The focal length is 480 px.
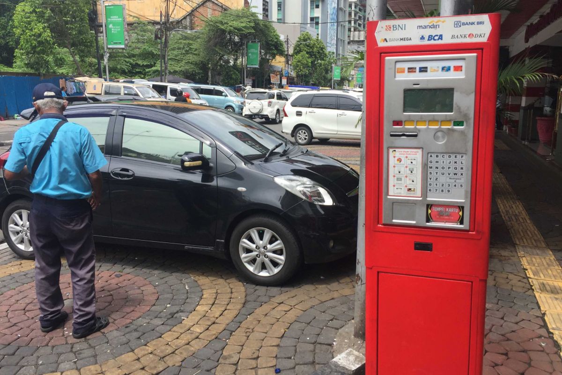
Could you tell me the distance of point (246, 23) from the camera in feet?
141

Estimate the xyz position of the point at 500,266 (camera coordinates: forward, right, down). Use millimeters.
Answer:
(4844, 2193, 784)

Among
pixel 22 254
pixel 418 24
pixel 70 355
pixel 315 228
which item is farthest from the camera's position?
pixel 22 254

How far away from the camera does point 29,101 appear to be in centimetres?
2622

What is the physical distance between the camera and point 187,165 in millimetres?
4453

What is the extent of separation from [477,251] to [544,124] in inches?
461

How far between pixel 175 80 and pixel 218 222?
92.3 feet

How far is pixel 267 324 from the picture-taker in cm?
378

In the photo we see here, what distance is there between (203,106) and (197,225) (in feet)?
5.57

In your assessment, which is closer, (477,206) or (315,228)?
(477,206)

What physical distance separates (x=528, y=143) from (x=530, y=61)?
9120mm

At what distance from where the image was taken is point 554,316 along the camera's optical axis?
3752 millimetres

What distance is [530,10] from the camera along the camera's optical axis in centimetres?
1020

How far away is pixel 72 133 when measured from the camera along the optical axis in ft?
11.6

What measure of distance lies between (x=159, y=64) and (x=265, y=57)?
499 inches

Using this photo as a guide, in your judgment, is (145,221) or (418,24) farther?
(145,221)

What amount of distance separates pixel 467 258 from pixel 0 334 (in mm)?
3448

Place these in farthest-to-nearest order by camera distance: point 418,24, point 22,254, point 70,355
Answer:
1. point 22,254
2. point 70,355
3. point 418,24

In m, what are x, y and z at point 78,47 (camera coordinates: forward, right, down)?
(33.22, -13.88, -9.58)

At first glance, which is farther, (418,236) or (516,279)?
(516,279)

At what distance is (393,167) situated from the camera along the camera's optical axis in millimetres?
2412

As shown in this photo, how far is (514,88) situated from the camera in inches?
224

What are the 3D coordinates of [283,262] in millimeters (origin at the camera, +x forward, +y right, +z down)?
(4367, 19, 673)
